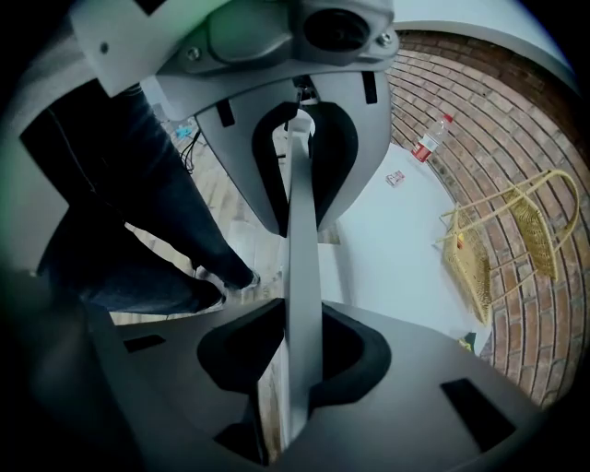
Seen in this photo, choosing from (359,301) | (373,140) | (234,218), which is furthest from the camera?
(234,218)

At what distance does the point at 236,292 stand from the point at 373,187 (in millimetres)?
872

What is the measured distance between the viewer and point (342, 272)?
0.181m

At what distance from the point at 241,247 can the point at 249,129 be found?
3.071 feet

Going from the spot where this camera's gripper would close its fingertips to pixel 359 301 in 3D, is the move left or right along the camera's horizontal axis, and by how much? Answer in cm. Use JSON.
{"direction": "right", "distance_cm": 8.9}

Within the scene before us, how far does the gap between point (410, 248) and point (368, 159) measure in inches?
9.41

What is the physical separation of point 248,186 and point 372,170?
77mm

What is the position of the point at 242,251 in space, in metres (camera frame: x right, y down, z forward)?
(-0.363, 0.115, 0.901)

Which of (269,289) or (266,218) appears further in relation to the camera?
(269,289)

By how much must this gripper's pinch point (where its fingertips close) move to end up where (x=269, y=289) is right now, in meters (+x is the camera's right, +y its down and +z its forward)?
(-0.162, 0.293, 0.718)

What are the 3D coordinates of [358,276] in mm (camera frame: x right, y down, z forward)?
(86, 59, 182)

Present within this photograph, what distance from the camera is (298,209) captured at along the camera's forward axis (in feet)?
0.340

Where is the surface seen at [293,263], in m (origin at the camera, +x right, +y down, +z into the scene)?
(-0.002, 0.019, 0.091)

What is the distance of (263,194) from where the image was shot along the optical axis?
8.4cm

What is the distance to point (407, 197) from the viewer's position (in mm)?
288

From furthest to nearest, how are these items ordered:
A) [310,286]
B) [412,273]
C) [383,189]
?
[383,189] → [412,273] → [310,286]

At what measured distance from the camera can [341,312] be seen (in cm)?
8.0

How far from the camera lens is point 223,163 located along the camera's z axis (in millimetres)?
67

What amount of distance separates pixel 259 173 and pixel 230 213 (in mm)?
1063

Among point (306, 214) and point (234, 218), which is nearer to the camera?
point (306, 214)

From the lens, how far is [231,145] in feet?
0.197

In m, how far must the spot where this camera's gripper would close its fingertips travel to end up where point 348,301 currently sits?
0.098

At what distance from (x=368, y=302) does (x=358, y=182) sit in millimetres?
161

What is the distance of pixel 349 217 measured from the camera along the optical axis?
0.746 feet

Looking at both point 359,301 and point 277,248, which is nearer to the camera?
point 359,301

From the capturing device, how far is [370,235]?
0.216 metres

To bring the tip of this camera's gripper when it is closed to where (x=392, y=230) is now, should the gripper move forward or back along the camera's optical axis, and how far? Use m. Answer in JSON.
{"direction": "forward", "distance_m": 0.124}
